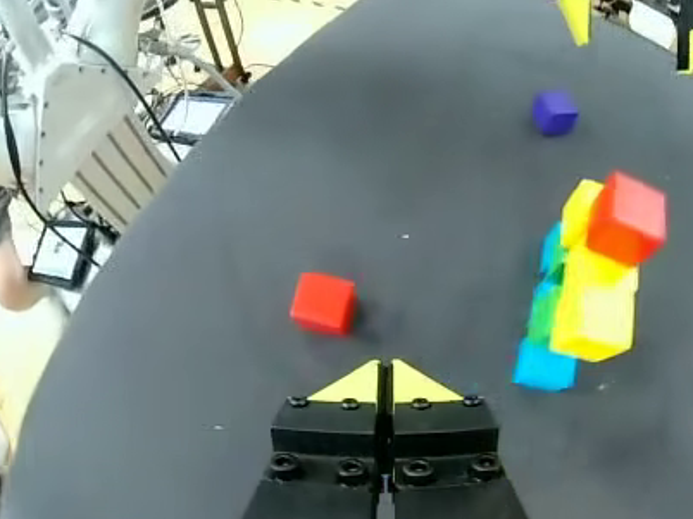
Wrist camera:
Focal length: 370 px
Teleop here, how wide is the red plastic cube near 324,300 so I can set the jaws? -> about 34 mm
What distance separates the red plastic cube near 324,300 from the yellow cube near 578,209? -> about 151 mm
